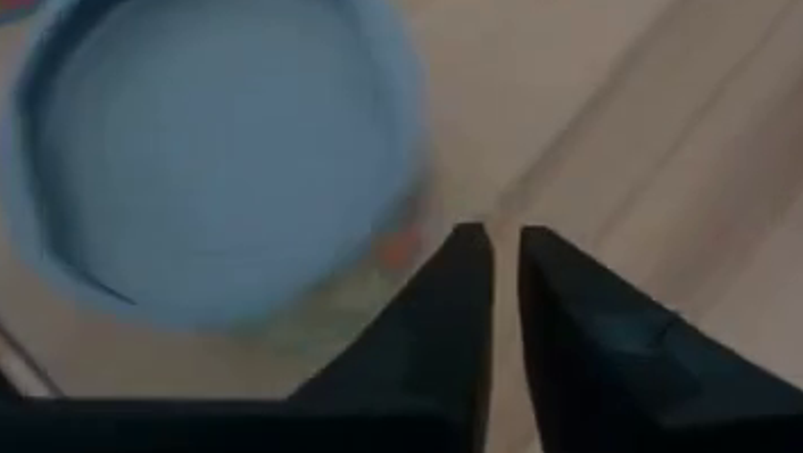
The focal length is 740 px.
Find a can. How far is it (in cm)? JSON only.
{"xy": [208, 121], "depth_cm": 11.9}
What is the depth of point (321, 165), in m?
0.114
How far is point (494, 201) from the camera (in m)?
0.161
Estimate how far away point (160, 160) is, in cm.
11.8
